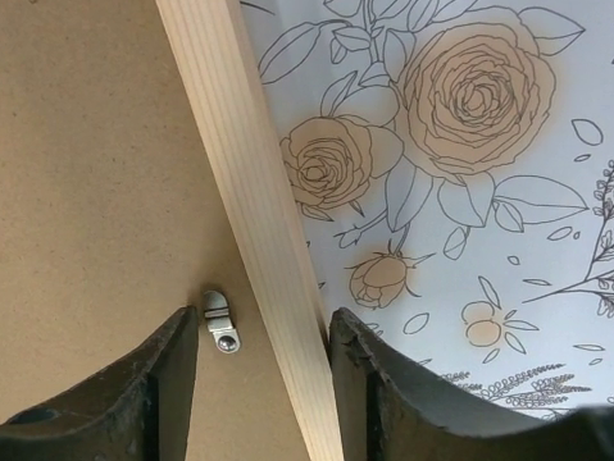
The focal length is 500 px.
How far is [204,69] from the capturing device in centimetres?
11.9

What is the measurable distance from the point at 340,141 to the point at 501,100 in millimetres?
42

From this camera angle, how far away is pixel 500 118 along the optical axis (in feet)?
0.443

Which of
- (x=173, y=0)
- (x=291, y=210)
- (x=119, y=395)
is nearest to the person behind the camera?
(x=119, y=395)

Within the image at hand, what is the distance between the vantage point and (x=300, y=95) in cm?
13.4

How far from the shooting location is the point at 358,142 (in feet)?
0.454

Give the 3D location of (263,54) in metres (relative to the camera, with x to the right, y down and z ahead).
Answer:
(-0.011, -0.045, 0.130)

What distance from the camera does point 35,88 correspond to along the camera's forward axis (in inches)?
5.10

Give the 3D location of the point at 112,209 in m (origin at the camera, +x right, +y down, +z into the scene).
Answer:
(-0.056, -0.006, 0.142)

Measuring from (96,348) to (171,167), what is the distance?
7.0cm

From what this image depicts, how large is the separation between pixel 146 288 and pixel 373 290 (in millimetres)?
70

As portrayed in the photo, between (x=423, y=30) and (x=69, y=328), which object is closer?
(x=423, y=30)

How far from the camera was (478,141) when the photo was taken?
0.138 metres

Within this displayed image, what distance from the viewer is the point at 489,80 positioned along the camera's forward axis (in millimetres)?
132

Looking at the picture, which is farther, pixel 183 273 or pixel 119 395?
pixel 183 273

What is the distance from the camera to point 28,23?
0.406 ft

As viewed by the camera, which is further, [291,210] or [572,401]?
[572,401]

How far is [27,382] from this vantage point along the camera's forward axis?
0.550 ft

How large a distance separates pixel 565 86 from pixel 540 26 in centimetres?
1.6

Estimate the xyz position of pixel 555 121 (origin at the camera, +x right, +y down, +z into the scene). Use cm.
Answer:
(6.4, -2.8, 13.5)

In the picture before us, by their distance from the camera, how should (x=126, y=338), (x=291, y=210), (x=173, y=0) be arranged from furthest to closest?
1. (x=126, y=338)
2. (x=291, y=210)
3. (x=173, y=0)

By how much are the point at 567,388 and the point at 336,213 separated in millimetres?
99

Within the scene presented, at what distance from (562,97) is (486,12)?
29 mm
